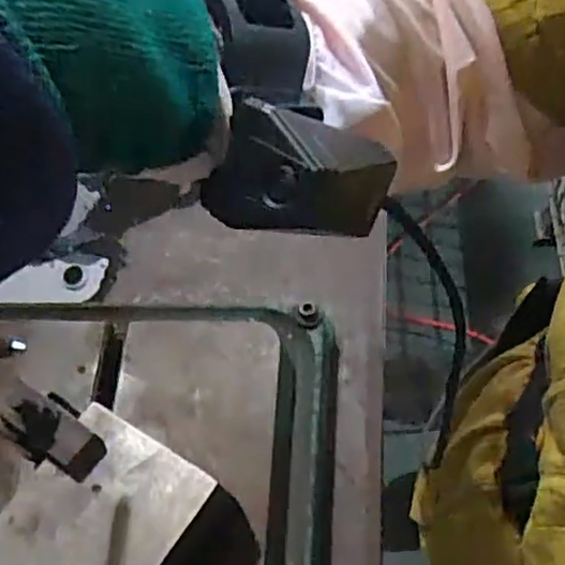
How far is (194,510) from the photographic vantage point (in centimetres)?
47.9

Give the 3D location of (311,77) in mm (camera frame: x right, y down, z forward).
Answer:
(10, -65, 234)

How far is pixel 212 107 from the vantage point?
200 millimetres

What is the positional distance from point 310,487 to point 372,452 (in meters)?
0.091

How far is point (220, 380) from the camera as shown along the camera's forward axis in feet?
2.014

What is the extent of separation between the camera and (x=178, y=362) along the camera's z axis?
2.052 ft

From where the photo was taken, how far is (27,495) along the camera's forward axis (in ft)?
1.660

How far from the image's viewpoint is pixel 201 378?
2.031 ft

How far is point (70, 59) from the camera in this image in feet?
0.548

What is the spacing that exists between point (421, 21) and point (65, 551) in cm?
40.2

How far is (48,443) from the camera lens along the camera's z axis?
20.15 inches

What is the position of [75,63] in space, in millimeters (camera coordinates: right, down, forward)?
(-45, -48, 168)

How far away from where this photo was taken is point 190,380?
619mm

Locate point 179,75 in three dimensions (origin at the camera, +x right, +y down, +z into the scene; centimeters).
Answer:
(-2.5, -5.2, 19.0)
